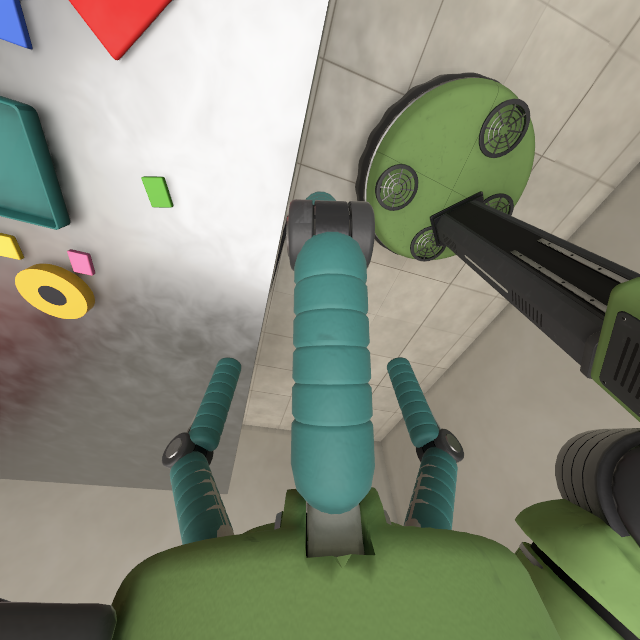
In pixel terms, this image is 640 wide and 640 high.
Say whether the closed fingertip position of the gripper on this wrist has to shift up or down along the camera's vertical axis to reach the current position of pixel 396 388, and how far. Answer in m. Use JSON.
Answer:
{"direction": "down", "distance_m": 0.034}

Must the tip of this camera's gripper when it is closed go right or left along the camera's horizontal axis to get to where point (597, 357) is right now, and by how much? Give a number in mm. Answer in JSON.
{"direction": "right", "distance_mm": 330}

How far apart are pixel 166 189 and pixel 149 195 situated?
2.6 centimetres

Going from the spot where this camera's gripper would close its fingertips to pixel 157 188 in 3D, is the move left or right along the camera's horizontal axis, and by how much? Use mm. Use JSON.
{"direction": "left", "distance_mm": 217}

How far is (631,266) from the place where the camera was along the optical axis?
949mm

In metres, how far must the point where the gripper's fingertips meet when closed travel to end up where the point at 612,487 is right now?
0.217

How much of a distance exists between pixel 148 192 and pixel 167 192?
0.081 ft

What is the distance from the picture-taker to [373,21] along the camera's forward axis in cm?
74.4

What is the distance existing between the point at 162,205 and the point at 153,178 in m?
0.033

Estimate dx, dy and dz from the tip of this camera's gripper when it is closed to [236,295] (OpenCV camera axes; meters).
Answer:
(-0.151, -0.048, 0.320)

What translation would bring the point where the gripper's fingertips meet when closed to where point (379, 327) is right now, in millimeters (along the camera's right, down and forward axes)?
(362, 42, 1364)

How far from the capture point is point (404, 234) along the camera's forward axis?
0.907 metres

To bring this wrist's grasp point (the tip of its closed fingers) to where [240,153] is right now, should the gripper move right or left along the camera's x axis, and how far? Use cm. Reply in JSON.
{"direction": "left", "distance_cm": 10.1}

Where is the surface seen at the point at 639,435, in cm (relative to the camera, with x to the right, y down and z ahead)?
(21.1, 7.6, 16.3)

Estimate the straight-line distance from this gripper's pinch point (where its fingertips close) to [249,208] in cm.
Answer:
30.0

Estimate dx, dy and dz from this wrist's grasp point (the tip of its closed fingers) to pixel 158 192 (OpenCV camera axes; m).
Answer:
(-0.218, -0.177, 0.205)

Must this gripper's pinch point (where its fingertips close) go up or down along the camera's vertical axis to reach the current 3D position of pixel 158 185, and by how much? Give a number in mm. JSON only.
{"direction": "up", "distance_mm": 183}

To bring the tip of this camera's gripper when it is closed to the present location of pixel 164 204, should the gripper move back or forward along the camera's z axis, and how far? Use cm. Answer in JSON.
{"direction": "forward", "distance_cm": 21.4}

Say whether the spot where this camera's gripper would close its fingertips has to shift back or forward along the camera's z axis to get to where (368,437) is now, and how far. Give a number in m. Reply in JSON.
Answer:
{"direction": "back", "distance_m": 0.093}

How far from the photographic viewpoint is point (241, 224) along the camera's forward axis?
1.226 ft
